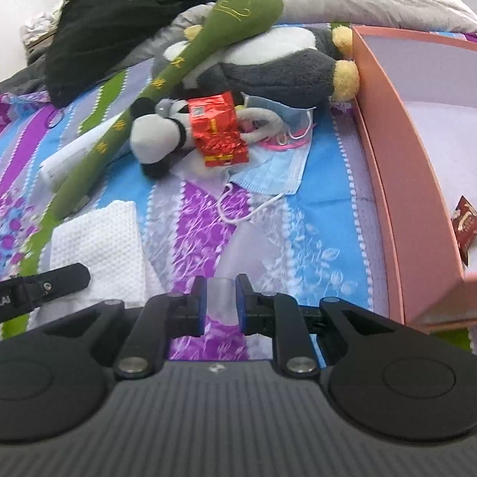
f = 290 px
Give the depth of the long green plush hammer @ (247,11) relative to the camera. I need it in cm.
31.0 centimetres.
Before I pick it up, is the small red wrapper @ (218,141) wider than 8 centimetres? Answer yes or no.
No.
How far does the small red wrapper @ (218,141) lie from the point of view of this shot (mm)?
328 millimetres.
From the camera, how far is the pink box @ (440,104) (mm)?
327 millimetres.
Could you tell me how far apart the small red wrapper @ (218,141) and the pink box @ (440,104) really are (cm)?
35.8 centimetres.
